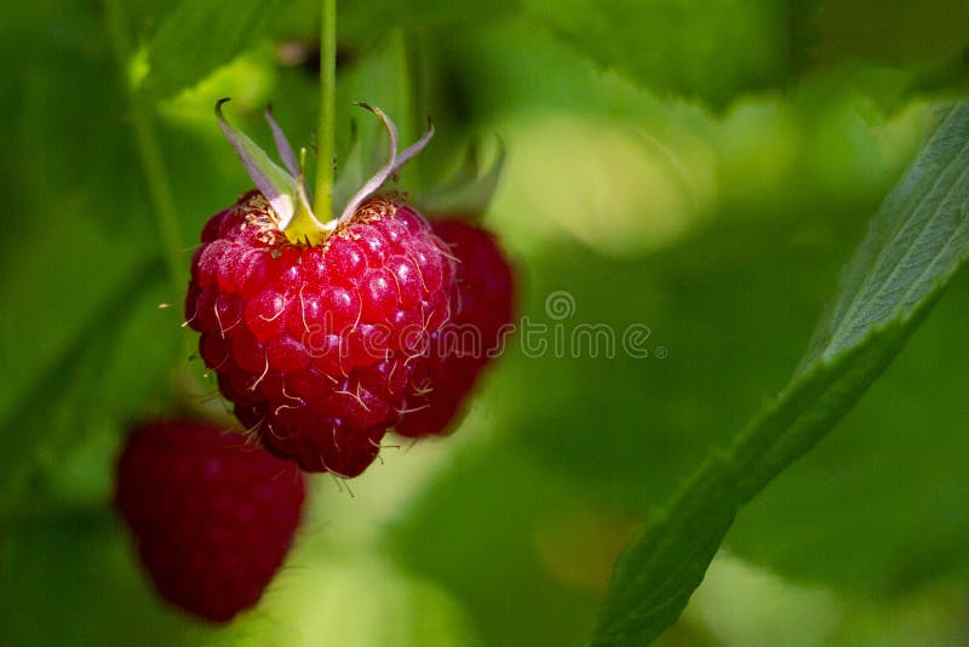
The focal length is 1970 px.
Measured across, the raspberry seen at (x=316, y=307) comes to 2.0 cm.
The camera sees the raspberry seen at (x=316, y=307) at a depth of 14.6 cm.
